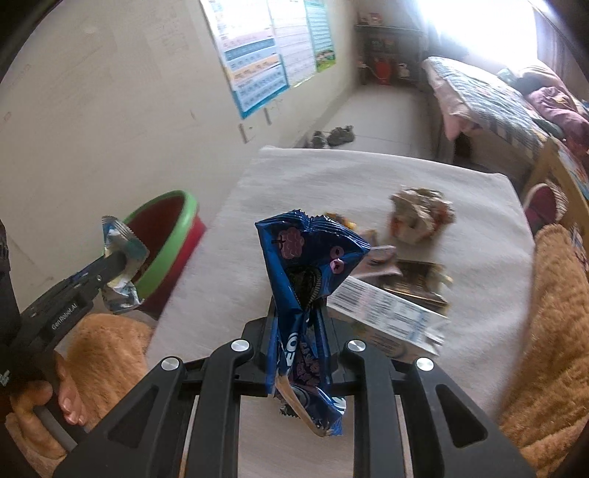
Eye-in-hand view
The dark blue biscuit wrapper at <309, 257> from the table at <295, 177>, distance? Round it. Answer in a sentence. I'd say 29 cm.
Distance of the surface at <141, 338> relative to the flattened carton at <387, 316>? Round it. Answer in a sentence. I'd say 30 cm.
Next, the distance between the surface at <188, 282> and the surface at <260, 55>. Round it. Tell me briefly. Straight line: 90 cm.
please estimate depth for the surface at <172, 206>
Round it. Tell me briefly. Depth: 39 cm.
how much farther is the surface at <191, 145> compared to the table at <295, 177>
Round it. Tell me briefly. Just about 21 cm.
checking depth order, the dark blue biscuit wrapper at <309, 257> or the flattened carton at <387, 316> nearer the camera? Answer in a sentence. The dark blue biscuit wrapper is the nearer one.
